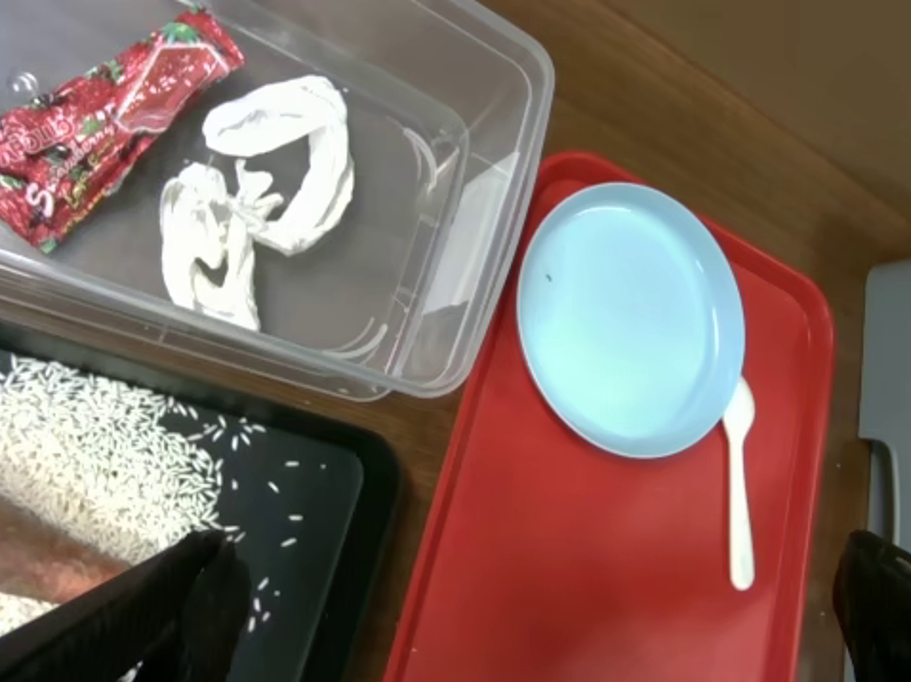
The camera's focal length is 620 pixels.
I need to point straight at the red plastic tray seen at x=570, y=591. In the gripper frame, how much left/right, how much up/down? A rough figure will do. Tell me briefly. Move 19 millimeters right and 232 millimeters down.
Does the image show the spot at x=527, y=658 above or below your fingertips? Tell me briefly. In the image, the spot at x=527, y=658 is below the fingertips.
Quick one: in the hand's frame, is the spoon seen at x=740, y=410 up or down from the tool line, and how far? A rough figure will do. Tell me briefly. Shift 173 millimeters down.
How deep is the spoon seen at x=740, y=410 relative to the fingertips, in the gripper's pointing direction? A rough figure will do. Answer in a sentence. The approach depth from the fingertips to the spoon seen at x=740, y=410 is about 321 millimeters.
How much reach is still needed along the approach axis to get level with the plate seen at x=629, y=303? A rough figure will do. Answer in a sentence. The axial distance from the jaws to the plate seen at x=629, y=303 is 327 millimeters.
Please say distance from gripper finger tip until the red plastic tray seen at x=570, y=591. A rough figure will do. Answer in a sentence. The distance from the fingertips to the red plastic tray seen at x=570, y=591 is 310 millimeters.
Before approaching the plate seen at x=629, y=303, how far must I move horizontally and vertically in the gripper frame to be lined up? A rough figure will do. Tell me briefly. Shift 62 millimeters right and 91 millimeters down.
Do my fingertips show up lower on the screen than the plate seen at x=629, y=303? Yes.
